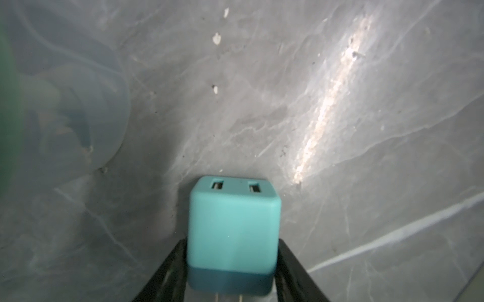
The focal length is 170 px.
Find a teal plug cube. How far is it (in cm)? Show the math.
Position in the image: (234, 214)
Endpoints: (188, 232), (278, 239)
Size in the image = sqrt((278 - 188)^2 + (239 - 232)^2) = 90 px
Real size ≈ 3.8 cm
Depth = focal length * real size / size in the image = 170 * 3.8 / 90 = 7.2 cm
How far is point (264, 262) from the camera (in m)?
0.070
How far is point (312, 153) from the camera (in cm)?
8.8
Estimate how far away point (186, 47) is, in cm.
8.3
